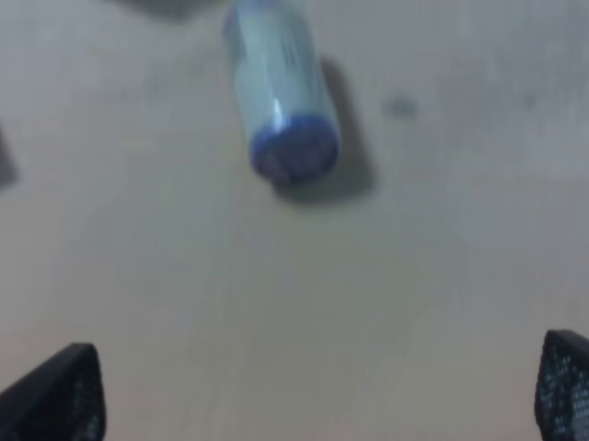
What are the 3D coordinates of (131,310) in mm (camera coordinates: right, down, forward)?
(-107, 59, 377)

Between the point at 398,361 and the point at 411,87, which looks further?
the point at 411,87

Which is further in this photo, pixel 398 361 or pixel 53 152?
pixel 53 152

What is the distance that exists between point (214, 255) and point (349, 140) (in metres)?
0.134

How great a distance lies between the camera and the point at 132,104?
463 mm

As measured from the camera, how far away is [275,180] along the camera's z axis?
1.314ft

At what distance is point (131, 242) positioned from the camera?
40.2 centimetres

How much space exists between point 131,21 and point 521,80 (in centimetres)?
33.3

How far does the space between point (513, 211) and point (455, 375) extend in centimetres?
12.2

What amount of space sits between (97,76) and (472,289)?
0.343 metres

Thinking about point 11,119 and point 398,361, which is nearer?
point 398,361

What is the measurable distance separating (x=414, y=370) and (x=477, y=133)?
186 mm

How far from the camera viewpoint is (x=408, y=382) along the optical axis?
34.0 centimetres

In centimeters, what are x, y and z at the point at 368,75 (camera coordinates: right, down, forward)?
(6.0, -11.7, 45.9)

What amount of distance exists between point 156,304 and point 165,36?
0.811 feet

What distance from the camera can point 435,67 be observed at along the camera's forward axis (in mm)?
457

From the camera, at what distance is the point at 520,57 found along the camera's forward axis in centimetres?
45.5

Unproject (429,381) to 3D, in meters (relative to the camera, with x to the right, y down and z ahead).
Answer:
(0.080, 0.096, 0.340)

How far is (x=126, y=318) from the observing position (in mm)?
375

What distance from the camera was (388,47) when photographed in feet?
1.548

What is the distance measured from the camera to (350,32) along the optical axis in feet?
1.587
